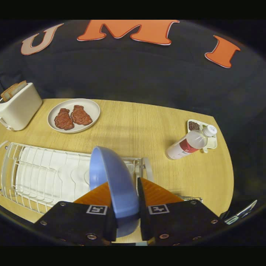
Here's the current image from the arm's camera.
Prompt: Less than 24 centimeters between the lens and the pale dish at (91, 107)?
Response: No.

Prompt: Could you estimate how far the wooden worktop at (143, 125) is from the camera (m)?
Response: Close to 0.443 meters.

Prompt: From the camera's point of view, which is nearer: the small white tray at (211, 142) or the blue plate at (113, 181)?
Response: The blue plate, by the look of it.

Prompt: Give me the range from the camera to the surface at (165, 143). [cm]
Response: 41.5 centimeters from the camera.

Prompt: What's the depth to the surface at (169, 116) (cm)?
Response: I'd say 49.3 centimeters.

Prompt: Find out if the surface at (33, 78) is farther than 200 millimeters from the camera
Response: Yes.

